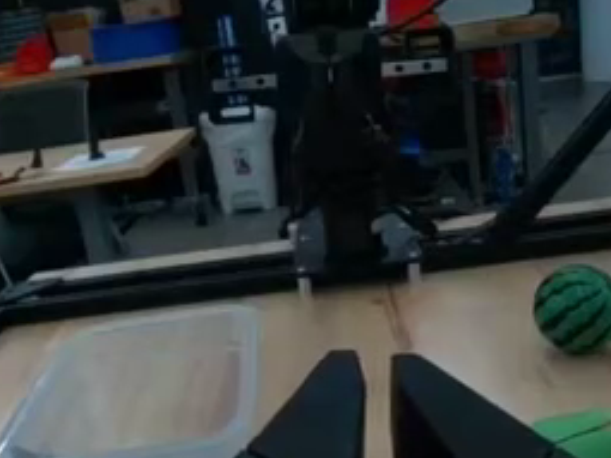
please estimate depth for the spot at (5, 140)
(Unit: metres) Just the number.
2.97
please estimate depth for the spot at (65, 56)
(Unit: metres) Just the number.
4.52
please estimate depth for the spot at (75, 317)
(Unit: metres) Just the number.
0.79
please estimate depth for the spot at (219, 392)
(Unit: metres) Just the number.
0.58
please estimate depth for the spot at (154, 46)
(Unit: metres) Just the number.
4.29
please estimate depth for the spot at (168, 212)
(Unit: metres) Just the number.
4.32
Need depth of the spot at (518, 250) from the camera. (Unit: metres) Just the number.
0.77
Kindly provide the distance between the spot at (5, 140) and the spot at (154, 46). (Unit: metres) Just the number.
1.51
